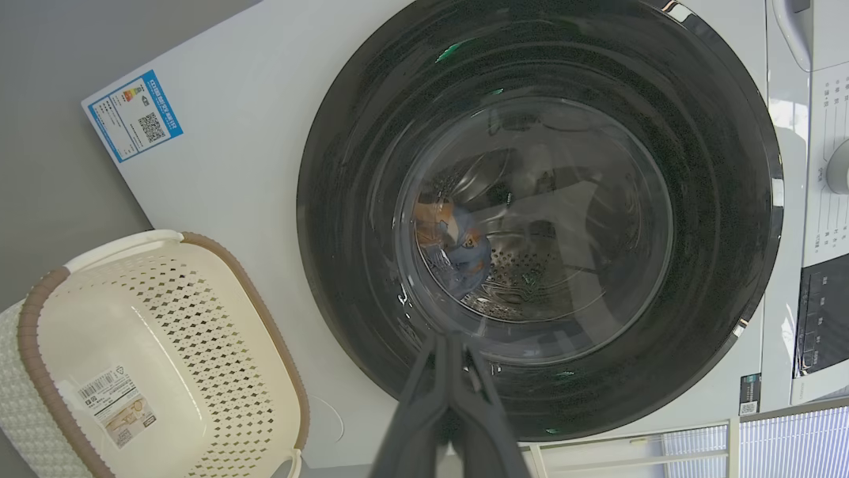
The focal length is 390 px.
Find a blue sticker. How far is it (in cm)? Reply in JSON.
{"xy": [131, 113], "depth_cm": 40.5}
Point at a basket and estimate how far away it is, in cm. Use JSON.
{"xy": [134, 377], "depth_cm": 41.8}
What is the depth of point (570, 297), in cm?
45.8
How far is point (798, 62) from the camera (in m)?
0.299
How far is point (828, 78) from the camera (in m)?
0.300
